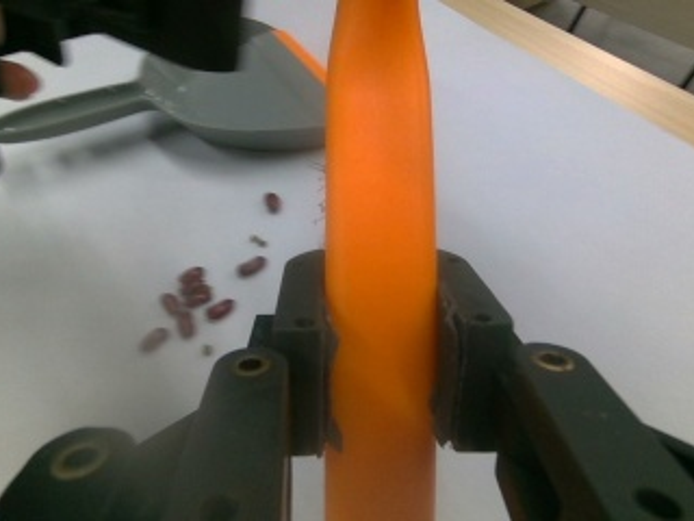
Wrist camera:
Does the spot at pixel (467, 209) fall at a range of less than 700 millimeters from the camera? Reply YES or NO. YES.
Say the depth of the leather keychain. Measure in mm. I can't tell, because I don't see any leather keychain.
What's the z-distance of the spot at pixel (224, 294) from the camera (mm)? Around 264 millimeters.
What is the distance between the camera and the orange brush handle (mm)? Around 82 millimeters.
